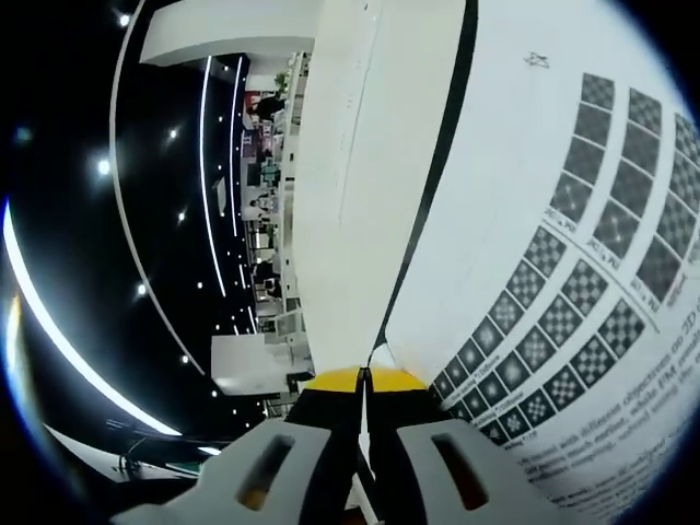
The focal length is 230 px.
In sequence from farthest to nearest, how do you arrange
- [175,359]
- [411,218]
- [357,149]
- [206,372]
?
[206,372]
[175,359]
[357,149]
[411,218]

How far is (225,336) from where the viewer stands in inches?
162.06

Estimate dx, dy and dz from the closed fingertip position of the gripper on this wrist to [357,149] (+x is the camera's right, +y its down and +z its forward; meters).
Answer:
(-0.005, -0.157, 0.045)

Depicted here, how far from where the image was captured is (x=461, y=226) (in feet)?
0.22

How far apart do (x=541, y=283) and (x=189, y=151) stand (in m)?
5.09

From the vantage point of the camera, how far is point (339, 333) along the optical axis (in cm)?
25.8

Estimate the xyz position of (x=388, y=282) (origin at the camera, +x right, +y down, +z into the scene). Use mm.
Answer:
(18, 9, 136)

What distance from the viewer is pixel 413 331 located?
9.3cm

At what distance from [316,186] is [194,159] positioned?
4867mm

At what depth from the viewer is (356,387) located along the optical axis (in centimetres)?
8.6

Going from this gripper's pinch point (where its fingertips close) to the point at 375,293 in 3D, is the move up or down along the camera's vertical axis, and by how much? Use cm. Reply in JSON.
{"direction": "up", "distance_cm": 4.4}

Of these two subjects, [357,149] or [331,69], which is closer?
[357,149]

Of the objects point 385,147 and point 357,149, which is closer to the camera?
point 385,147

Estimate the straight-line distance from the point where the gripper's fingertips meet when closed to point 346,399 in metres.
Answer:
0.05

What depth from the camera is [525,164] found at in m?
0.04

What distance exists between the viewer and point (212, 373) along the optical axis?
11.312ft

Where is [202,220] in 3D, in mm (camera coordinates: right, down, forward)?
(-3307, -994, 4028)

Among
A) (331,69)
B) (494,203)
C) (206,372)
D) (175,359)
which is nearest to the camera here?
(494,203)

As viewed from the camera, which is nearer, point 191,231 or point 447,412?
point 447,412

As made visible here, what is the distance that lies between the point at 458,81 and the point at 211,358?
16.624ft

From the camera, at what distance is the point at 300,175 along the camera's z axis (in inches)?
22.99

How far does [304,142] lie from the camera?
0.50 meters

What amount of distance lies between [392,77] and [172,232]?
4.34 meters

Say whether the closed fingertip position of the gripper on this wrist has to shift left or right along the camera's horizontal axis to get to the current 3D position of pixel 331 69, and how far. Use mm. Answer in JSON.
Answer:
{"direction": "left", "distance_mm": 43}

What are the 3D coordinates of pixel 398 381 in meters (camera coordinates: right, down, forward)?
(0.017, 0.049, 0.090)

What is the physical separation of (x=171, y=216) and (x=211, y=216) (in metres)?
1.74

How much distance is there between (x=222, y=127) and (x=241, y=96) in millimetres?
1004
